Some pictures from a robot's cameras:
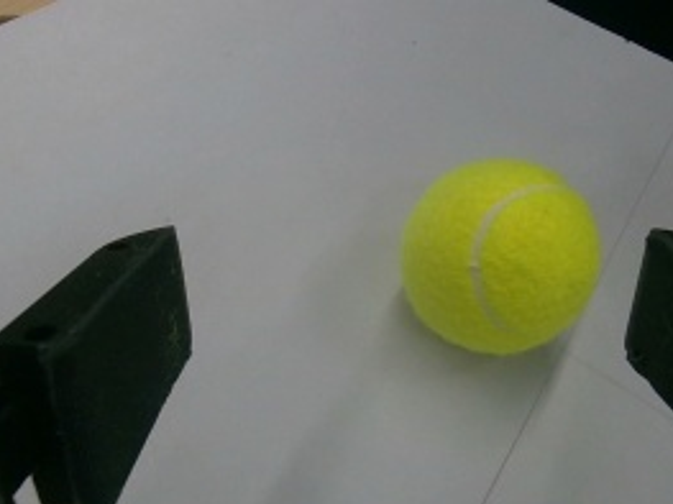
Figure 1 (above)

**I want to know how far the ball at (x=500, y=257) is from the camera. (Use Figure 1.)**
16.2 cm or so.

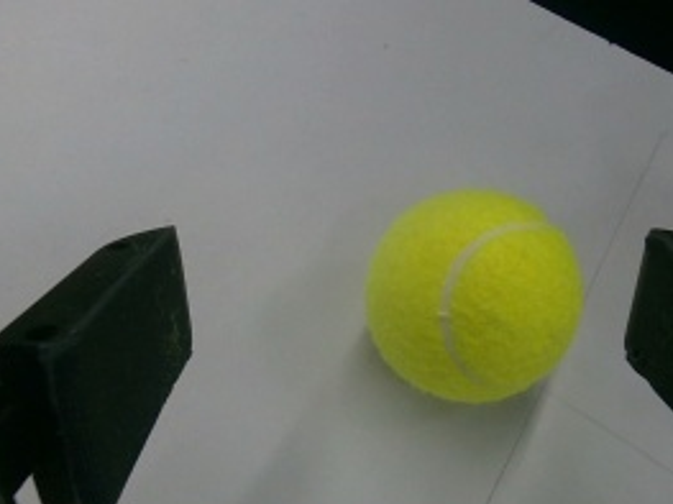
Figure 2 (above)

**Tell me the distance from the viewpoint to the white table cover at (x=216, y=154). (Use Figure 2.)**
23.2 cm, roughly.

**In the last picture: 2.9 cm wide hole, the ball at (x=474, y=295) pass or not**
nope

